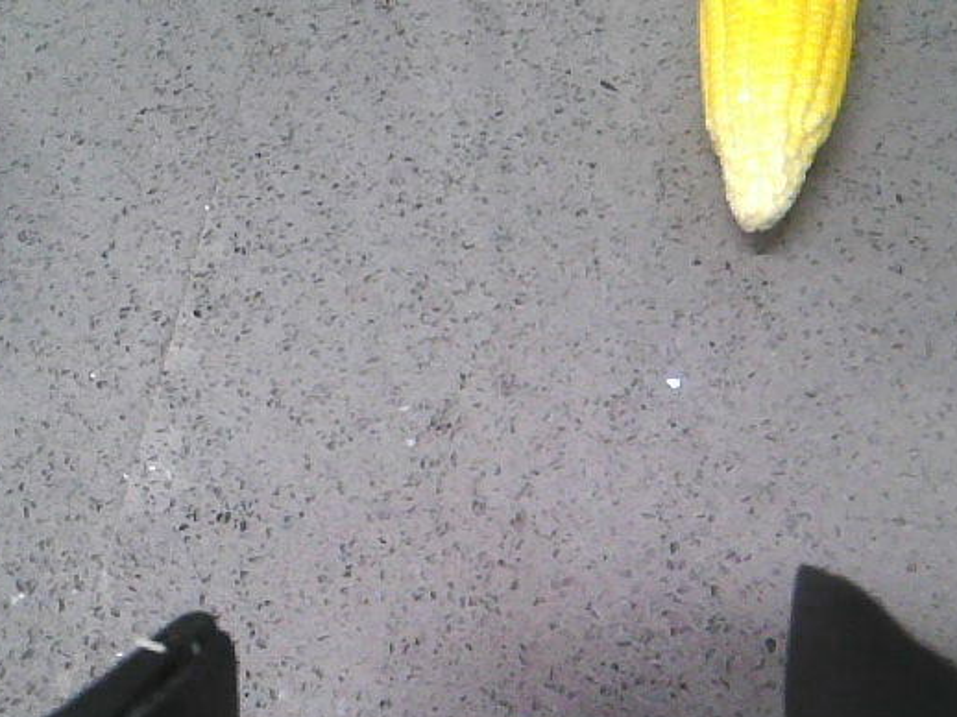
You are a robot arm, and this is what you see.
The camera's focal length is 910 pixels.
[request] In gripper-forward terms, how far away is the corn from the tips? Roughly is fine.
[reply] 19 cm
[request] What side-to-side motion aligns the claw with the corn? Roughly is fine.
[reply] right 7 cm
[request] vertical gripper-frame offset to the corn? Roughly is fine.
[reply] up 8 cm
